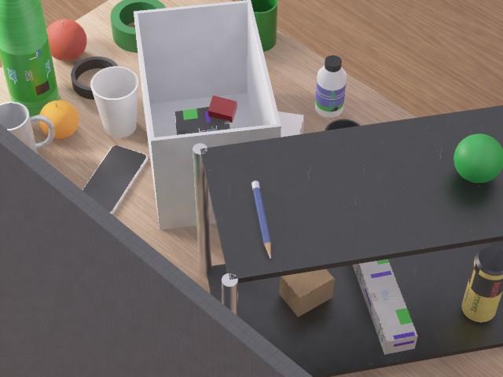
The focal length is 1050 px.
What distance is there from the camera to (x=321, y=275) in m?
1.62

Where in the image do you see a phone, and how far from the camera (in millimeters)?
(115,177), 1815 millimeters

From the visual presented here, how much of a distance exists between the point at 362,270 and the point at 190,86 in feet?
1.67

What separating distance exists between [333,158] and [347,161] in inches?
0.80

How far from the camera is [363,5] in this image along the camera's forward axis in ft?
10.31

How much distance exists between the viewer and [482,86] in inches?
115.21

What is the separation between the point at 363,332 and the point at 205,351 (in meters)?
0.47

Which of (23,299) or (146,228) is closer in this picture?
(23,299)

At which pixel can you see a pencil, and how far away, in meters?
(262, 217), 1.384 meters

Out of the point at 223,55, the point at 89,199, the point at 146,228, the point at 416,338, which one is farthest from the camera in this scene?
the point at 223,55

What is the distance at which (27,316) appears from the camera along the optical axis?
65.46 inches

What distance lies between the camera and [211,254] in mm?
1660

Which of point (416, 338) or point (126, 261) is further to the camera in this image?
point (416, 338)

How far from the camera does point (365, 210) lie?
4.608 feet

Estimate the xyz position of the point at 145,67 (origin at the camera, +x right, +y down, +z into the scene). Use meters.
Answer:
(-0.188, -0.215, 1.868)

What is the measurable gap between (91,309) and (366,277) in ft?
1.49

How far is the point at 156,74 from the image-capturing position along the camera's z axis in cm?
188.4

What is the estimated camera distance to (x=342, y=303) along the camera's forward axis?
1.65 meters

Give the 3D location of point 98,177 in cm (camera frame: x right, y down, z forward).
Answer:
(-26.4, -1.8, 181.4)
